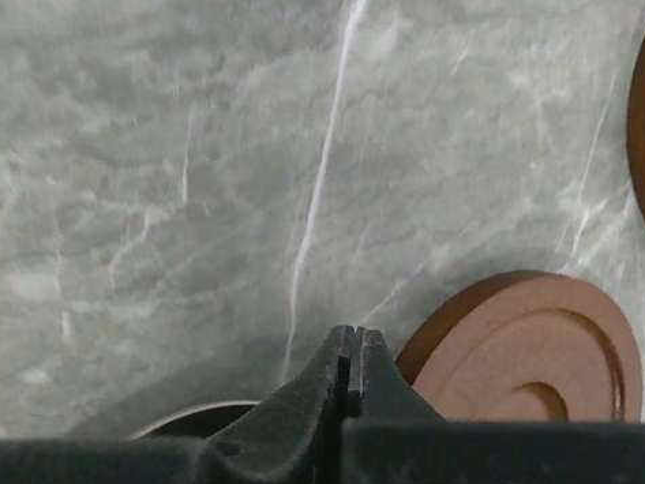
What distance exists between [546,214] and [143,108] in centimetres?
12.2

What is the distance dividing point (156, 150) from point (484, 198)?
9.2 cm

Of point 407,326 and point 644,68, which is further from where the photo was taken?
point 644,68

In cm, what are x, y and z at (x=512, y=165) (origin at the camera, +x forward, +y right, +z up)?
(17.4, 5.7, 2.3)

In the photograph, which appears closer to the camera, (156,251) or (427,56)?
(156,251)

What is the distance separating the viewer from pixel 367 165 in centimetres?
15.3

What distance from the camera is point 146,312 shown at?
0.133 meters

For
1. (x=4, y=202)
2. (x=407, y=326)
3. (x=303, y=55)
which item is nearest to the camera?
(x=4, y=202)

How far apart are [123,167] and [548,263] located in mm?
130

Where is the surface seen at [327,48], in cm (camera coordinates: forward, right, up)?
(14.4, 0.2, 4.6)

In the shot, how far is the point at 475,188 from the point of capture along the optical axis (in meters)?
0.169

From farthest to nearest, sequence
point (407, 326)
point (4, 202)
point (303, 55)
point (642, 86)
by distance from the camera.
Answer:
point (642, 86) → point (407, 326) → point (303, 55) → point (4, 202)

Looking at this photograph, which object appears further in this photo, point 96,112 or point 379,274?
point 379,274

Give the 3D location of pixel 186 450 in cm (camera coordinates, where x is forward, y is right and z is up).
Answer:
(3.4, -0.8, -1.2)

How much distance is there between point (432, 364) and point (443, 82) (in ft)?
0.253

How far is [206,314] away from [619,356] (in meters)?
0.140

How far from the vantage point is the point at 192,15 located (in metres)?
0.131

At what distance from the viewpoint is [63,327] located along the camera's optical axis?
0.126 metres

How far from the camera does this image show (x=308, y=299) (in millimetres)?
150

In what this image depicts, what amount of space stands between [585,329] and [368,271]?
0.269ft

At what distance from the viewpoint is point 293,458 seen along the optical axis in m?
0.066

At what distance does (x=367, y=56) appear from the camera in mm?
149

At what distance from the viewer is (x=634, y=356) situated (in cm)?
19.8
